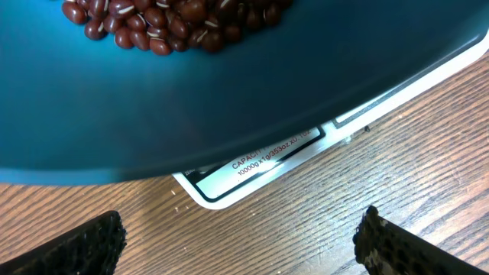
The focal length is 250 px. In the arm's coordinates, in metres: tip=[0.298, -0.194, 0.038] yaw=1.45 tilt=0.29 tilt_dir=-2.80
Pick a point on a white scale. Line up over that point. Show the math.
White scale: at (218, 183)
Where the gripper would land: (251, 192)
Error right in the image ≈ -0.017 m
Error up in the image ≈ 0.005 m
Image right, in the arm's axes = (cos(yaw), sin(yaw)) = (cos(1.45), sin(1.45)) = (0.121, 0.993)
Image up, in the arm's axes = (-sin(yaw), cos(yaw)) = (-0.993, 0.121)
Move = error right × image right + error up × image up = -0.017 × (0.121, 0.993) + 0.005 × (-0.993, 0.121) = (-0.007, -0.016) m
New position = tip + move = (0.298, -0.194) + (-0.007, -0.016) = (0.291, -0.210) m
Length of the move = √((-0.007)² + (-0.016)²) = 0.017 m
Already lined up (within 0.02 m)? 0.017 < 0.02, so yes
